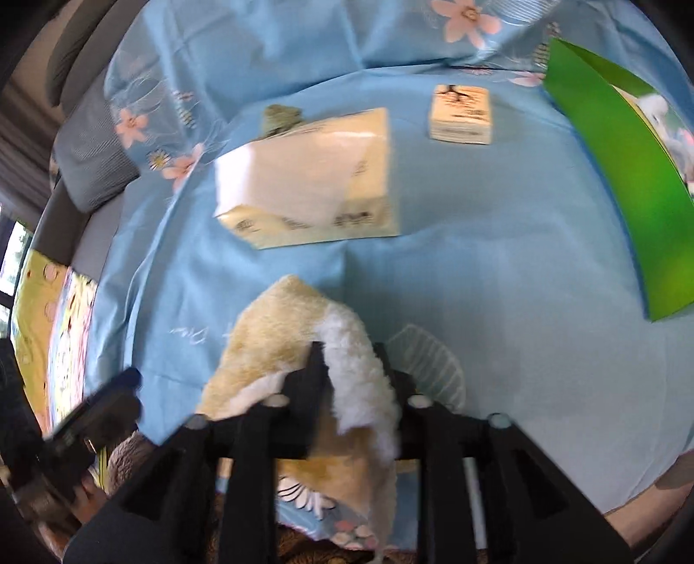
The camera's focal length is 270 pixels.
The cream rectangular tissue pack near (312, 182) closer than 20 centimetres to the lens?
yep

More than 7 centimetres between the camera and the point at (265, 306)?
yep

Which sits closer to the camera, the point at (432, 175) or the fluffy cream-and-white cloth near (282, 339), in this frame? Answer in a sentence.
In the comparison between the point at (432, 175) and the fluffy cream-and-white cloth near (282, 339), the closer to the camera is the fluffy cream-and-white cloth near (282, 339).

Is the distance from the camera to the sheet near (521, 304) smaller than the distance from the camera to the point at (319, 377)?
nope

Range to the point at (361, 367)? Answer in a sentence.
The camera sees the point at (361, 367) at a depth of 9.3 centimetres.

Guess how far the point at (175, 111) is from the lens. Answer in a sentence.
The camera sees the point at (175, 111) at a depth of 33.4 centimetres.

